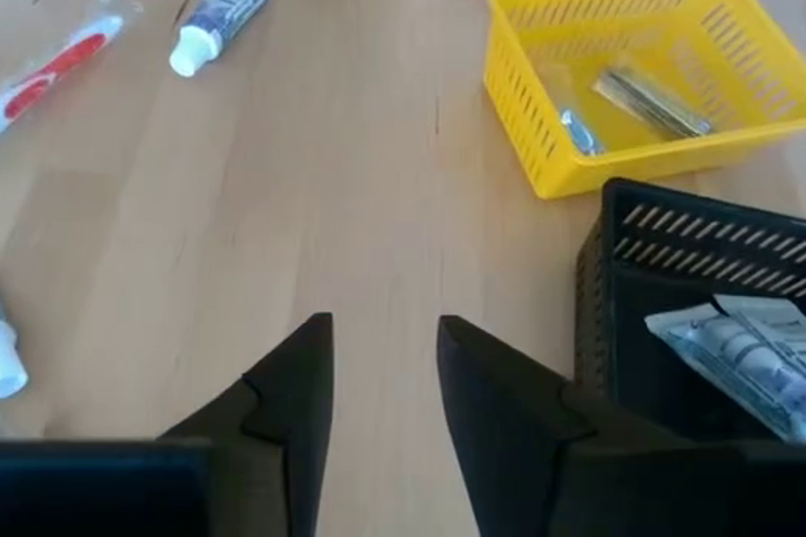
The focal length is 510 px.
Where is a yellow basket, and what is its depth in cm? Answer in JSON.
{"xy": [679, 18], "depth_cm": 30.7}
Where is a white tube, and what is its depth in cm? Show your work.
Position in the image: (216, 7)
Edges: (200, 3), (235, 34)
Size in the image = sqrt((235 - 200)^2 + (34 - 3)^2) = 47 px
True size: about 2.7 cm
Depth = focal length * true size / size in the image = 510 * 2.7 / 47 = 29.3 cm
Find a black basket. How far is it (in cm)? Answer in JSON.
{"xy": [679, 246], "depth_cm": 24.8}
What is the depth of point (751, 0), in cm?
28.3
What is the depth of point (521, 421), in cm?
6.8
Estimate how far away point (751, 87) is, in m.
0.29
